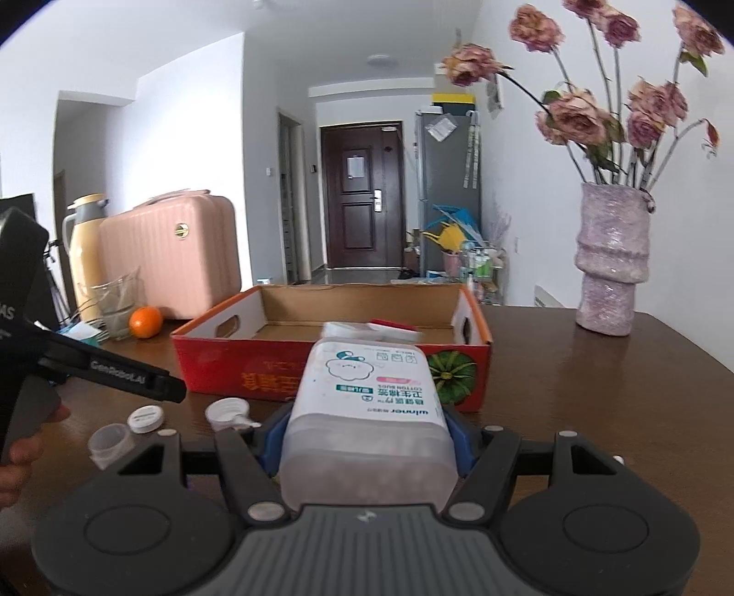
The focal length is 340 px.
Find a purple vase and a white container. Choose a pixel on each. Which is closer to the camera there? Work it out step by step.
Purple vase: at (613, 255), depth ≈ 41.2 cm
White container: at (368, 437), depth ≈ 10.1 cm
Depths: 10.1 < 41.2
Closer: white container
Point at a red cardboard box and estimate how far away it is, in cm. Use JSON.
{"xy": [251, 346], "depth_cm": 31.3}
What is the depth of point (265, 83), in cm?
262.6
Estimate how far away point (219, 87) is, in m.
2.228
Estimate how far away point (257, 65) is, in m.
2.393
